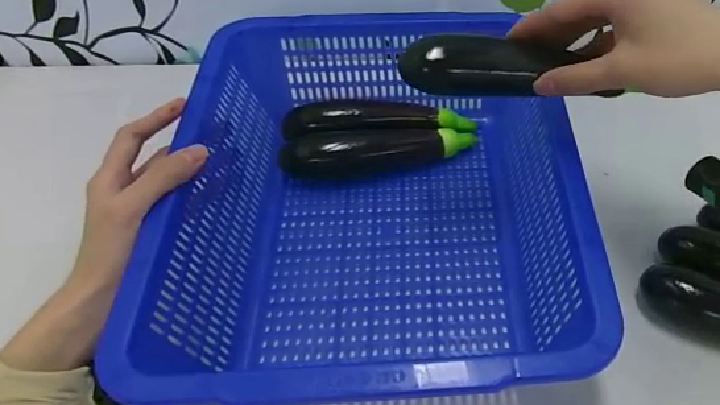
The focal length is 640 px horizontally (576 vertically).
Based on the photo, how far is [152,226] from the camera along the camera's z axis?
1.305 ft

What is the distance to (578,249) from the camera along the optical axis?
0.353 metres

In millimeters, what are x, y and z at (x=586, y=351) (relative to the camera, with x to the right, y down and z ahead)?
(114, 84, 313)

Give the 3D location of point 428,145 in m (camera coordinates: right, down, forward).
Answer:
(0.059, -0.054, 0.538)

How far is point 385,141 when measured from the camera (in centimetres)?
54.0

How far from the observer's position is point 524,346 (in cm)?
41.9

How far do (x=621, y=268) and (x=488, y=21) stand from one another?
0.817 feet

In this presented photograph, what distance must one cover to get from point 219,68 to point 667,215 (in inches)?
14.67

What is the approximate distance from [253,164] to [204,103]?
0.073 m

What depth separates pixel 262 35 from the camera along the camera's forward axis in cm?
54.7

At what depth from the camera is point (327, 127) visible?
54.8cm

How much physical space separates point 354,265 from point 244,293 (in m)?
0.078

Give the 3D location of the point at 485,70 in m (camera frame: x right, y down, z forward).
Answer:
(0.086, -0.101, 0.427)

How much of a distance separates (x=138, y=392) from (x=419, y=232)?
228mm

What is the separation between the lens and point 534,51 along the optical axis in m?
0.403

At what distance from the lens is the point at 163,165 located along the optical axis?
414 millimetres

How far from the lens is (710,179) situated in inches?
13.33
